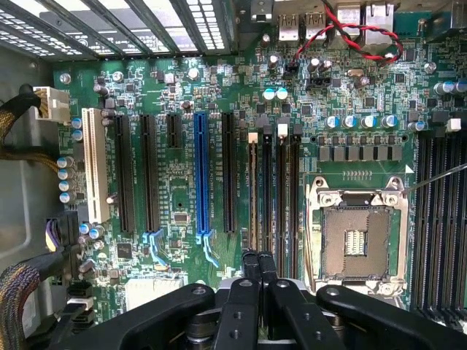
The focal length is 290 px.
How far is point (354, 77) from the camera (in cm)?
20.7
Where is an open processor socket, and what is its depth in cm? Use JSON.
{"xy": [355, 244], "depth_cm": 21.9}
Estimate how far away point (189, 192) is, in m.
0.224
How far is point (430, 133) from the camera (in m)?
0.195
